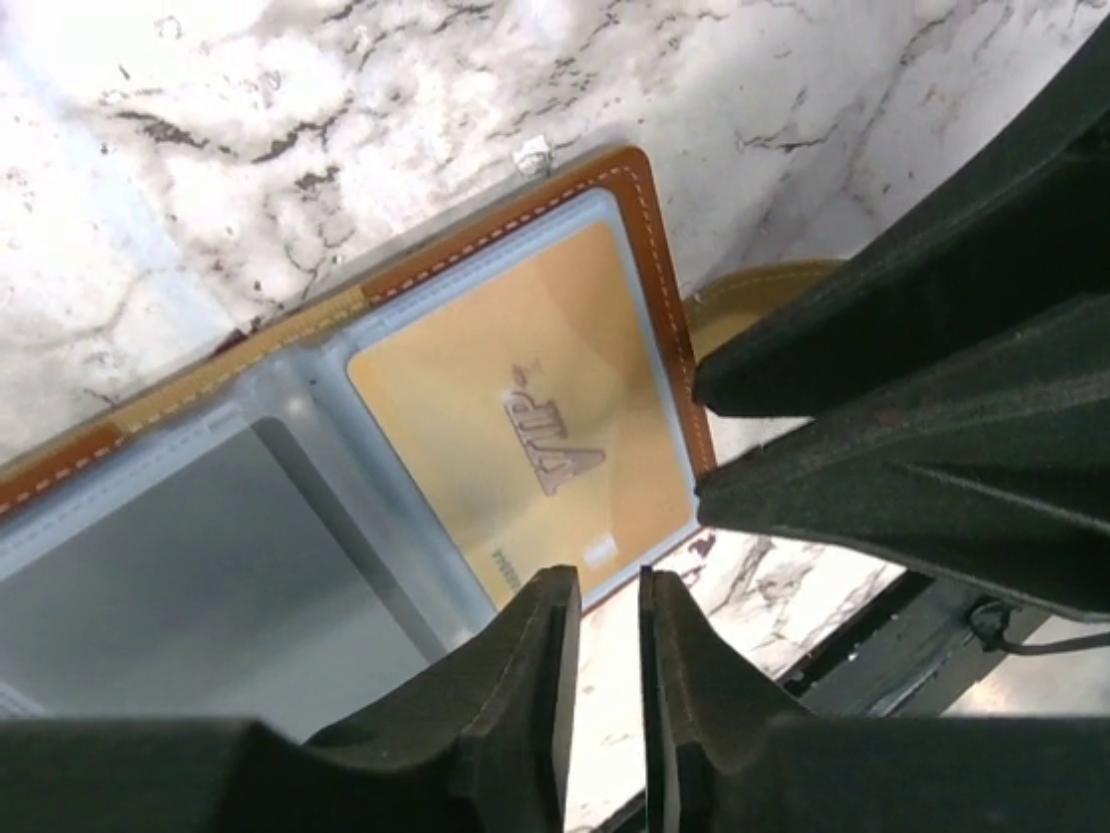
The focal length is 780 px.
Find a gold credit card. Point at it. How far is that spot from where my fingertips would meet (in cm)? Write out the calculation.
Where the fingertips would meet: at (608, 587), depth ≈ 14.9 cm
Gold credit card: at (529, 427), depth ≈ 15.6 cm
Forward = object depth - fingertip depth = 15.6 - 14.9 = 0.7 cm
Right of the fingertips ≈ -1.6 cm
Down from the fingertips ≈ -3.1 cm
Distance = √(forward² + right² + down²) = √(0.7² + (-1.6)² + (-3.1)²) = 3.6 cm
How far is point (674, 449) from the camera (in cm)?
18.3
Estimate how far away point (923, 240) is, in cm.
13.6
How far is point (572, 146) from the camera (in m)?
0.144
